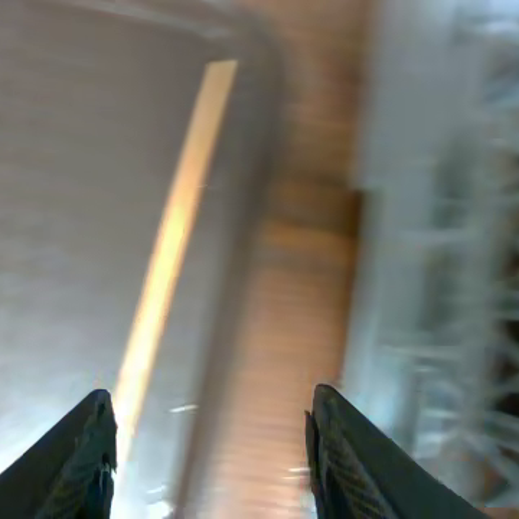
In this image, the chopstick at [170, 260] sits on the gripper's left.
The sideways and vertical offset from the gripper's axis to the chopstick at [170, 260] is 1.7 centimetres left and 2.7 centimetres down.
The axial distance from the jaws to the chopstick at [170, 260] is 14.0 centimetres.
